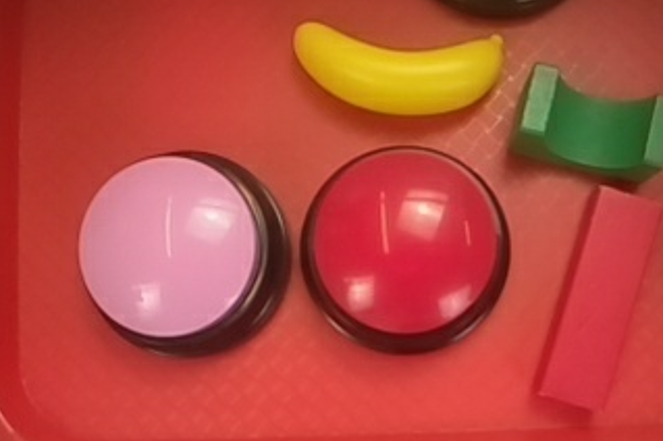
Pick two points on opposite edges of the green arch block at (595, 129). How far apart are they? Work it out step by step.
Actual span ≈ 3.2 cm
Endpoints: (585, 171), (604, 99)
Apparent span = √((604 − 585)² + (171 − 99)²) = 74 px
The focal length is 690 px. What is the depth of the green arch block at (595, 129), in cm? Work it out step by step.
Depth = focal length × actual span ÷ apparent span = 690 × 3.2 ÷ 74 = 29.8 cm
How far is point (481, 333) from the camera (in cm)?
30.1
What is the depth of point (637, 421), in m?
0.299
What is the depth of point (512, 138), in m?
0.294
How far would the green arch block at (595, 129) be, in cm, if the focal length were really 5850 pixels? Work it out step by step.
Depth = focal length × actual span ÷ apparent span = 5850 × 3.2 ÷ 74 = 253.0 cm
